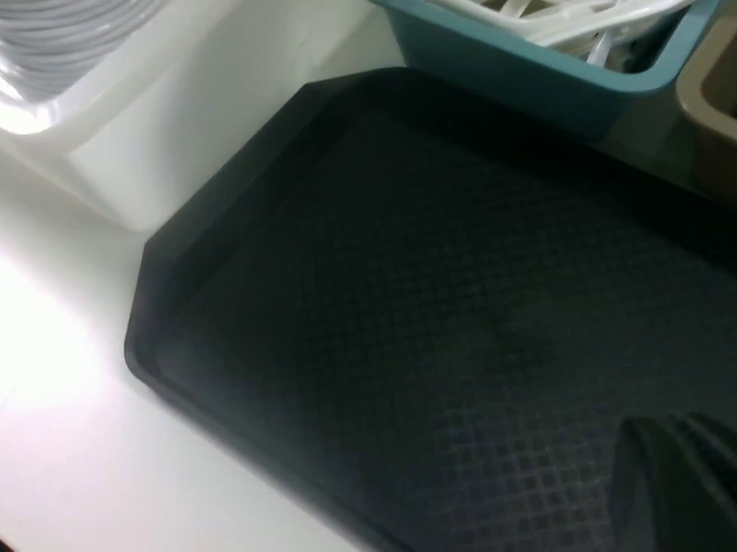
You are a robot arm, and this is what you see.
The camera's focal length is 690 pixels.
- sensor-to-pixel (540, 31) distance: 45.7 centimetres
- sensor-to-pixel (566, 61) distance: 42.6 centimetres
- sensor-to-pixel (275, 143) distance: 48.7 centimetres
